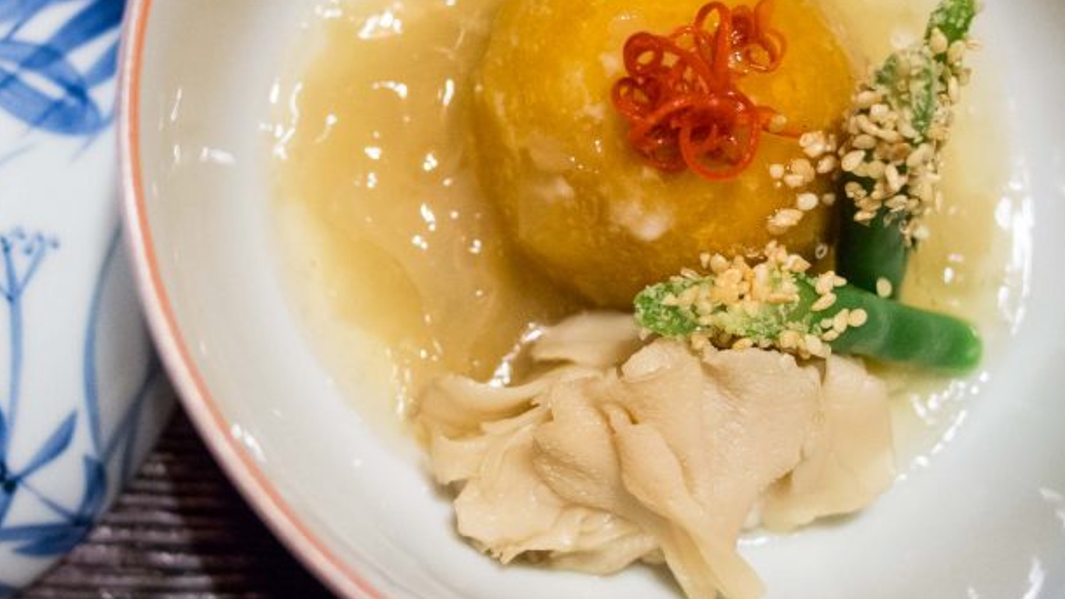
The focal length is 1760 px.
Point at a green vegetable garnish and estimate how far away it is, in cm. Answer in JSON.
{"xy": [800, 313], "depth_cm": 20.4}
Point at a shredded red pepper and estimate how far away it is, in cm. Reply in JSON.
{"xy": [700, 89], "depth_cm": 19.9}
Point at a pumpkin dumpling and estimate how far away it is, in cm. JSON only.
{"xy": [590, 142], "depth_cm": 21.0}
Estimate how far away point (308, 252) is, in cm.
23.1
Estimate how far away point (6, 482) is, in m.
0.211
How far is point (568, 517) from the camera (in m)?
0.208
